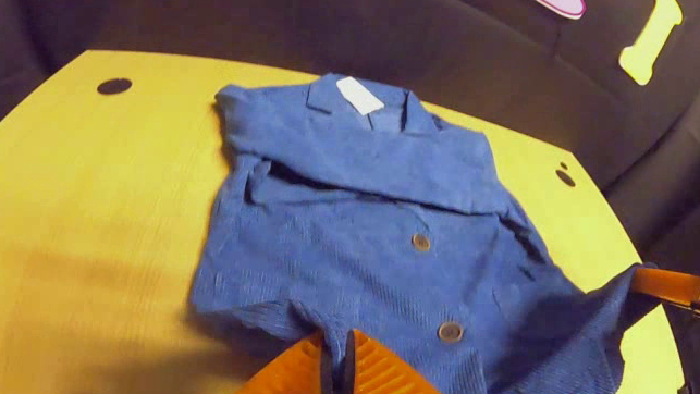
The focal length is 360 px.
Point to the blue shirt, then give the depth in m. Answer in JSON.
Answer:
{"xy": [357, 239], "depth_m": 0.334}

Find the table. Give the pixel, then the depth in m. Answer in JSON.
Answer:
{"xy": [54, 229], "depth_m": 0.243}

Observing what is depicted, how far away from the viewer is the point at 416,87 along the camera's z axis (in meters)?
0.608

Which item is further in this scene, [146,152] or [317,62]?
[317,62]

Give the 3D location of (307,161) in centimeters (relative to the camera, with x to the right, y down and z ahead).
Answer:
(-4.6, -4.4, 37.4)

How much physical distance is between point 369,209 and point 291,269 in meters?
0.119

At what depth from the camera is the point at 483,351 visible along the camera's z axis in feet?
0.908

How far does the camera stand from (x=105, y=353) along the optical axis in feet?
0.617

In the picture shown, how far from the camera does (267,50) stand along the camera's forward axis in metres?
0.529

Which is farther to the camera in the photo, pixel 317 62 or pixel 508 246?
pixel 317 62

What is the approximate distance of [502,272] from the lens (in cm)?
36.4

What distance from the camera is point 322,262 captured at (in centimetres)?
30.6

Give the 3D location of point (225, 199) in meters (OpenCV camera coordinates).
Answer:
(-0.119, 0.002, 0.320)

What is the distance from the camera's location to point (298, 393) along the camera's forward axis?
9.3 centimetres

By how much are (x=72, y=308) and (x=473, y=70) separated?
0.666 m

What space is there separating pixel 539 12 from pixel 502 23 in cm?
7.2

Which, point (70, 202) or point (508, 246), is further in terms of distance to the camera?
point (508, 246)

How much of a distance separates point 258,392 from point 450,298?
257mm

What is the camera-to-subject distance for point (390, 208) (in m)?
0.378
